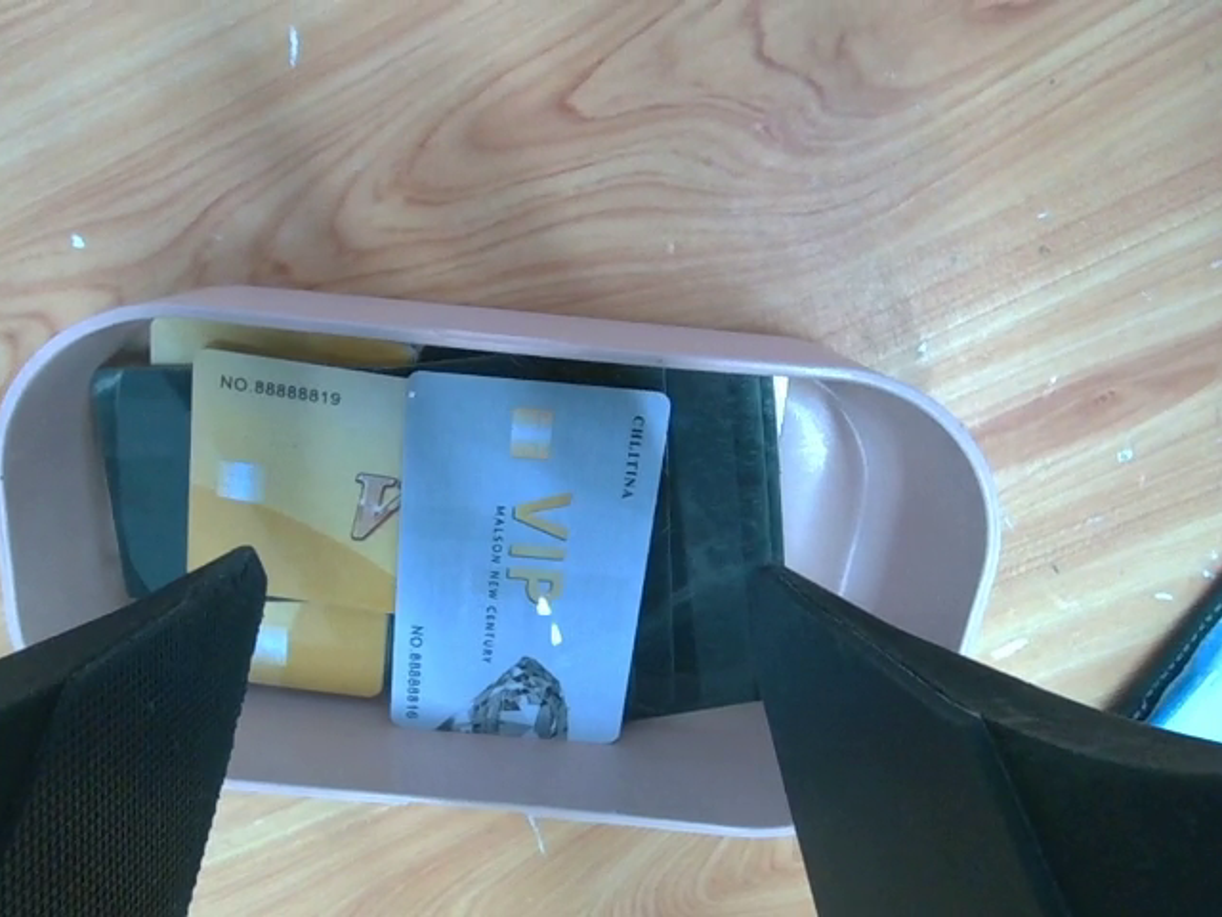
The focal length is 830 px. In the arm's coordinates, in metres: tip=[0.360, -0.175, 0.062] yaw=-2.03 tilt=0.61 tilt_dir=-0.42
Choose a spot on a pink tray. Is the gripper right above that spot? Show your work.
Pink tray: pixel (890, 514)
Going straight down, the gripper lands at: (510, 518)
Offset right in the picture ~ 0.088 m
Offset up in the picture ~ -0.001 m
Picture right, in the arm's axes = (cos(yaw), sin(yaw)) = (cos(-2.03), sin(-2.03)) = (-0.443, -0.896)
Picture up, in the arm's axes = (-sin(yaw), cos(yaw)) = (0.896, -0.443)
Move = offset right * picture right + offset up * picture up = 0.088 * (-0.443, -0.896) + (-0.001) * (0.896, -0.443) = (-0.040, -0.078) m
New position = tip + move = (0.360, -0.175) + (-0.040, -0.078) = (0.320, -0.253) m
Distance to move = sqrt((-0.040)**2 + (-0.078)**2) = 0.088 m
Lined up (within 0.02 m)? 0.088 >= 0.02, so no
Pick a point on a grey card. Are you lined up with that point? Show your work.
Grey card: pixel (531, 453)
Going straight down, the gripper lands at: (510, 518)
Offset right in the picture ~ 0.004 m
Offset up in the picture ~ 0.015 m
Picture right, in the arm's axes = (cos(yaw), sin(yaw)) = (cos(-2.03), sin(-2.03)) = (-0.443, -0.896)
Picture up, in the arm's axes = (-sin(yaw), cos(yaw)) = (0.896, -0.443)
Move = offset right * picture right + offset up * picture up = 0.004 * (-0.443, -0.896) + 0.015 * (0.896, -0.443) = (0.012, -0.010) m
New position = tip + move = (0.360, -0.175) + (0.012, -0.010) = (0.372, -0.185) m
Distance to move = sqrt(0.012**2 + (-0.010)**2) = 0.016 m
Lined up (within 0.02 m)? 0.016 < 0.02, so yes
